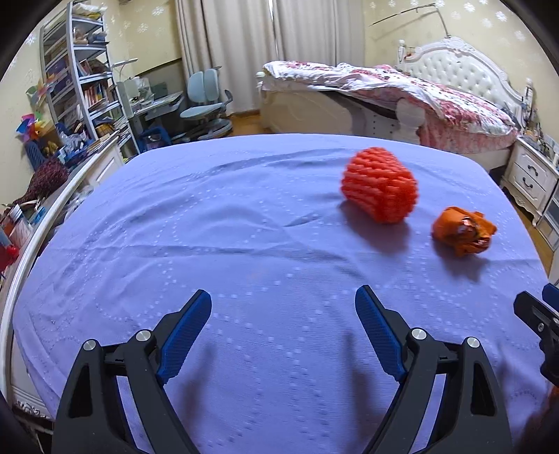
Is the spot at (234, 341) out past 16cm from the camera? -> No
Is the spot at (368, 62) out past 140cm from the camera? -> Yes
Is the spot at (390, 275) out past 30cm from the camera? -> No
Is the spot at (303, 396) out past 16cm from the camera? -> No
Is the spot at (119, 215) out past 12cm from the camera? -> Yes
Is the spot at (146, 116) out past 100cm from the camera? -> Yes
